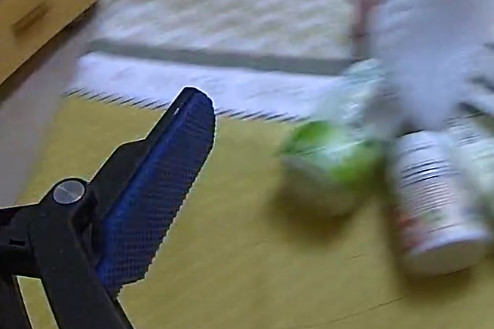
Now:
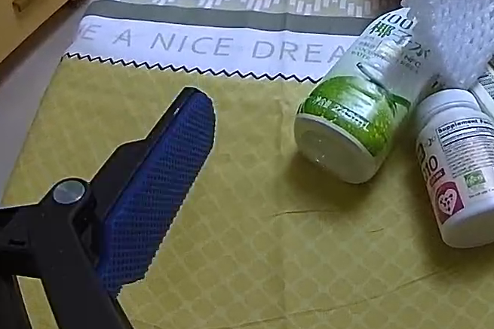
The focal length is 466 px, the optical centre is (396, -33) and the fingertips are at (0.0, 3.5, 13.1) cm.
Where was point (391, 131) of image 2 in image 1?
[365, 169]
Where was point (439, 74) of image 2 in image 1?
[409, 117]
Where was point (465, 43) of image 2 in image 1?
[434, 88]
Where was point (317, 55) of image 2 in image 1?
[300, 95]
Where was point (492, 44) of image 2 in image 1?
[459, 89]
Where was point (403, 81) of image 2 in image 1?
[378, 124]
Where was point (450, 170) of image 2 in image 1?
[418, 206]
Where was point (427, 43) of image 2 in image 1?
[398, 89]
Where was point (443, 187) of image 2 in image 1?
[412, 221]
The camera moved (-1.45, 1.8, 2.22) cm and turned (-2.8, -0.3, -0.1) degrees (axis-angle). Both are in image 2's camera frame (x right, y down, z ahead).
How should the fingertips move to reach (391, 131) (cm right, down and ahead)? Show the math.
Match in image 1: (365, 169)
Lens distortion: too large to triangulate
Depth ≈ 22.8 cm
Right of the camera ≈ -0.3 cm
Down from the camera ≈ 8.4 cm
Offset = (right, down, depth) - fingertips = (-0.3, 8.4, 22.8) - (0.0, 3.5, 13.1) = (-0.3, 4.9, 9.7) cm
Would closing now pinch that exact spot? no
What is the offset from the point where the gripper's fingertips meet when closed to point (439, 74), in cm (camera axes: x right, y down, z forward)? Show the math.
Match in image 1: (409, 117)
Lens distortion: small
Corrected for the turn = (409, 117) rotated by (2.8, 0.3, 0.1) degrees = (411, 92)
Disparity in x = 411 - 439 = -28 px
Pixels from centre = 411 - 396 = 15 px
Depth = (focal length * move right - pixels from centre * move ahead) / disparity = (466 * (-1.45) - 15 * 2.22) / (-28) = (-675.7 - 33.3) / (-28) = -709 / (-28) = 25.3 cm
Right of the camera = (x - centre x) * depth / focal length = (439 - 396) * 25.3 / 466 = 2.3 cm
Down from the camera = (y - centre y) * depth / focal length = (74 - (-33)) * 25.3 / 466 = 5.8 cm
Offset = (right, down, depth) - fingertips = (2.3, 5.8, 25.3) - (0.0, 3.5, 13.1) = (2.3, 2.3, 12.2) cm
Would closing now pinch that exact spot? no
